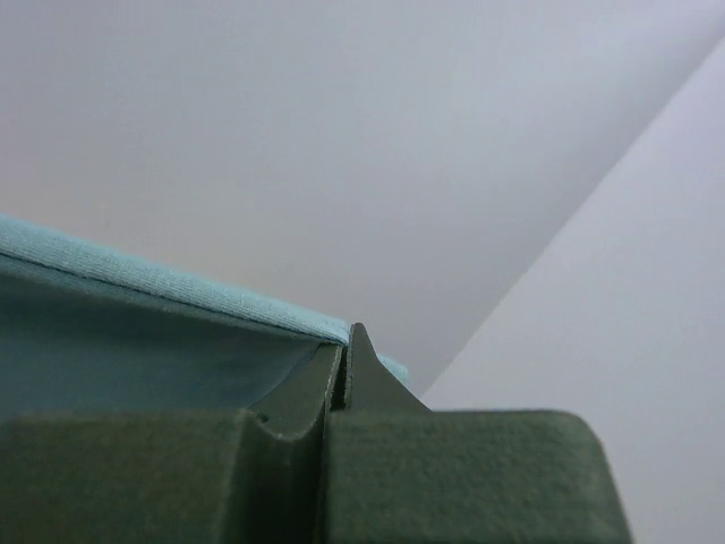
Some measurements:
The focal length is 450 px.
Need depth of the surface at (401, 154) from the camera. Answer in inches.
Close to 20.5 inches.
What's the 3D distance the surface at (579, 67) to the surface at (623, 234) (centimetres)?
The distance is about 19.8 centimetres.
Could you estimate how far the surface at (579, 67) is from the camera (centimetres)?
About 49.0 centimetres.
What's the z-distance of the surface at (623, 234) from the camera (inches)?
Somewhere near 20.8 inches.
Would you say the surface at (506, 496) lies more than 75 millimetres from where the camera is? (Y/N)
N
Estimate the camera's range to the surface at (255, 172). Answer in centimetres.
Estimated at 51.3 centimetres.
